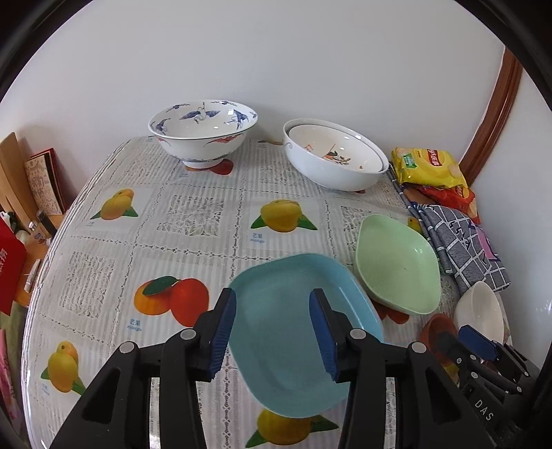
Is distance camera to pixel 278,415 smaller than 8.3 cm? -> No
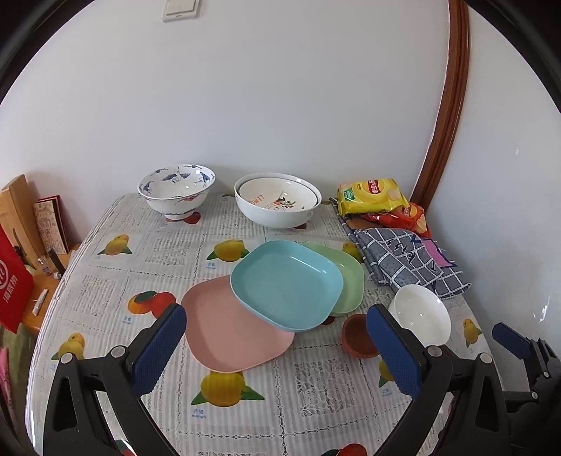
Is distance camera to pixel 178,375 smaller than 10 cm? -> No
